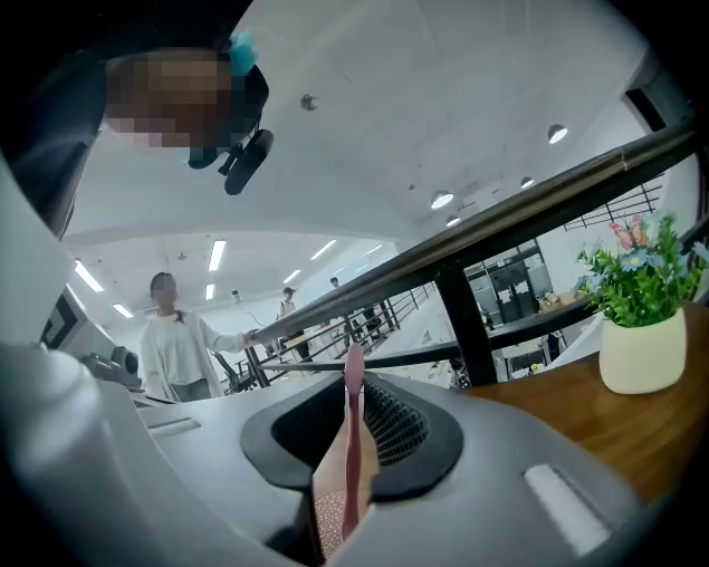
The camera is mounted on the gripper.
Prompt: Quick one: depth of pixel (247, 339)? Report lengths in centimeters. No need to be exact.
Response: 102 cm

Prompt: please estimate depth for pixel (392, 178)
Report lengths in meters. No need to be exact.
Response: 3.18 m

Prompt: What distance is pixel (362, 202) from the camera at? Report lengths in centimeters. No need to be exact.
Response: 324 cm

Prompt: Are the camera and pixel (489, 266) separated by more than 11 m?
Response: No

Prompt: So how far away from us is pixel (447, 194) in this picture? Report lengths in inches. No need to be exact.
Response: 108 in

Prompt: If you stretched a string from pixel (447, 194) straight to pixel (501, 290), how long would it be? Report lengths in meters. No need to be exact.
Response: 4.22 m

